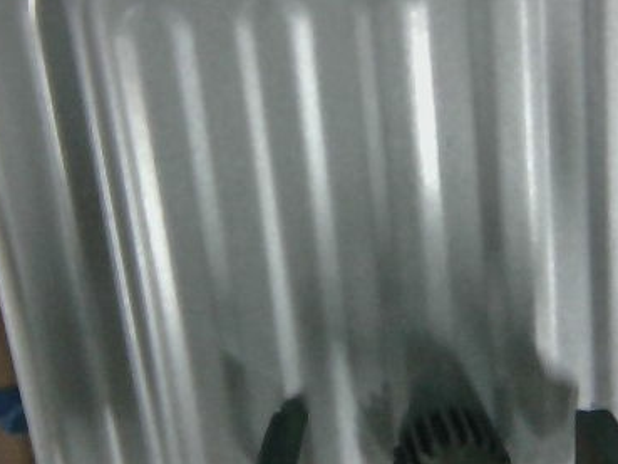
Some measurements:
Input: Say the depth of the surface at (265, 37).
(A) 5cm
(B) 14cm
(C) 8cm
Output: (B) 14cm
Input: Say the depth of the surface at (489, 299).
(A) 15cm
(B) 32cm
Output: (A) 15cm
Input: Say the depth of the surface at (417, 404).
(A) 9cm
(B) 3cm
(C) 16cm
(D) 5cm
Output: (C) 16cm
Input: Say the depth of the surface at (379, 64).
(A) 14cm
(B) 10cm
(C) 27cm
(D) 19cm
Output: (A) 14cm
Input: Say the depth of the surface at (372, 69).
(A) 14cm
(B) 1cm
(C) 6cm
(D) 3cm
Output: (A) 14cm
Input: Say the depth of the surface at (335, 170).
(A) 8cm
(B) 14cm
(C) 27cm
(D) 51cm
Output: (B) 14cm
